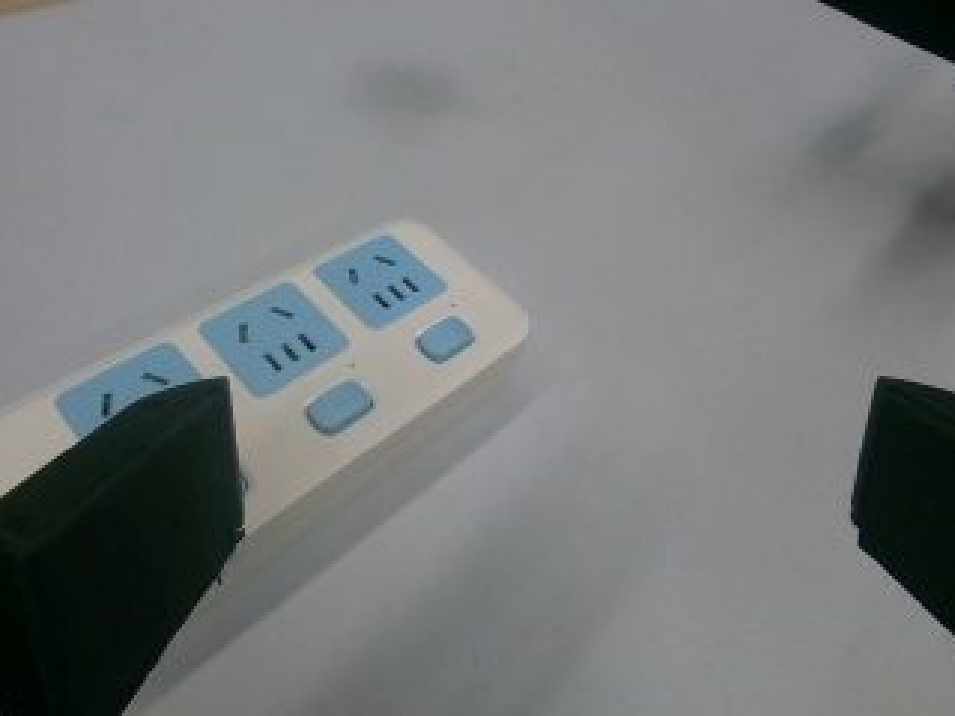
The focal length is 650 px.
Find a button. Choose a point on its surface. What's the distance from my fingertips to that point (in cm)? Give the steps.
Where the fingertips would meet: pixel (542, 401), depth ≈ 11.4 cm
Button: pixel (344, 404), depth ≈ 19.0 cm
Forward = object depth - fingertip depth = 19.0 - 11.4 = 7.6 cm
Right of the fingertips ≈ -5.1 cm
Down from the fingertips ≈ 0.6 cm
Distance = √(forward² + right² + down²) = √(7.6² + (-5.1)² + 0.6²) = 9.2 cm
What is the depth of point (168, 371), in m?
0.189
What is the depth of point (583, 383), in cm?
25.1
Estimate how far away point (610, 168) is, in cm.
33.6
